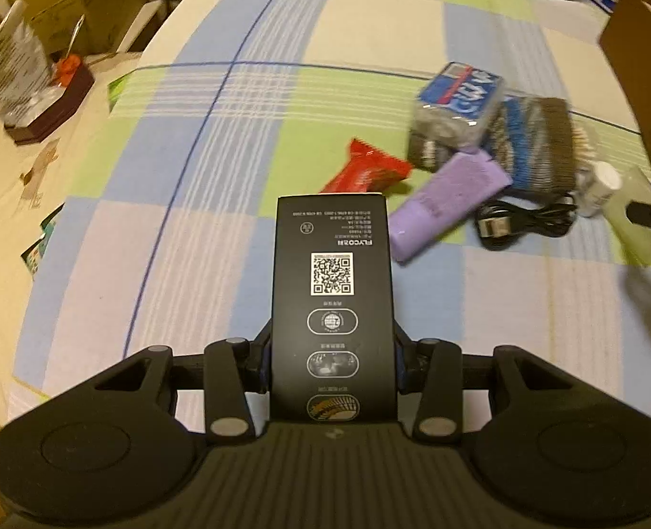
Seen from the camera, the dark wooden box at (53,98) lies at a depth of six hundred twenty millimetres.
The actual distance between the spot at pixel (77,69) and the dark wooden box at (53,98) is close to ninety-six millimetres.
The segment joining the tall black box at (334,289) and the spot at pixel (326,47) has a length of two hundred ninety-six millimetres.
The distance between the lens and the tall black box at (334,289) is one hundred twenty-six millimetres.
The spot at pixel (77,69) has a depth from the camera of six hundred thirty-six millimetres.
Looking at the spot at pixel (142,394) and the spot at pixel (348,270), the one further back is the spot at pixel (348,270).
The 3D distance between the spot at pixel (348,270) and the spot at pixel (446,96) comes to one hundred eighty millimetres.
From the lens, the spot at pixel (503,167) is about two hundred thirty-eight millimetres away.
